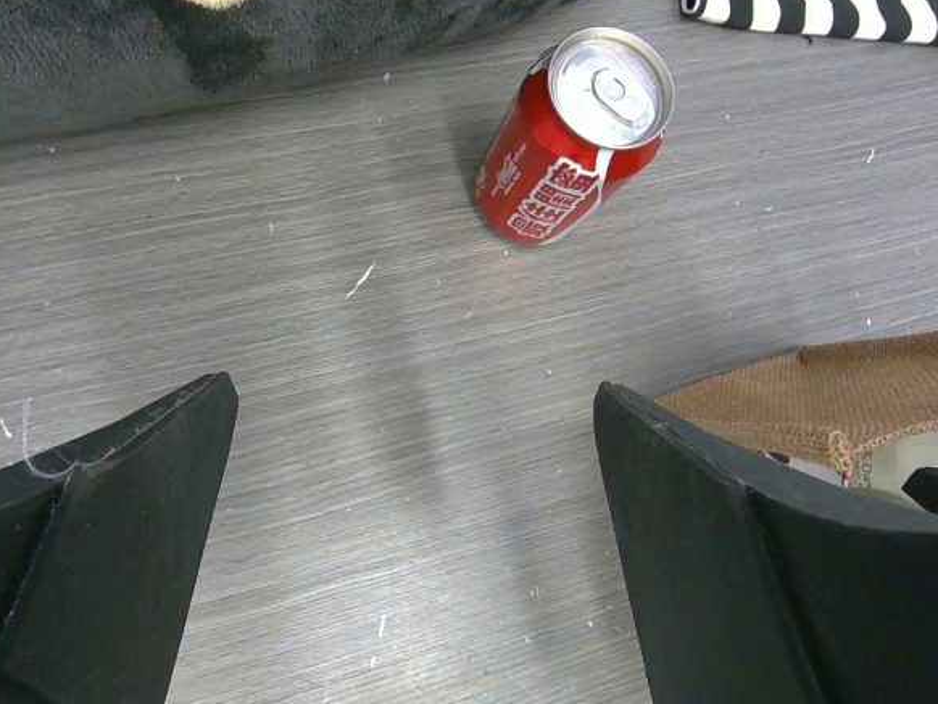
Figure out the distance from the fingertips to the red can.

148 mm

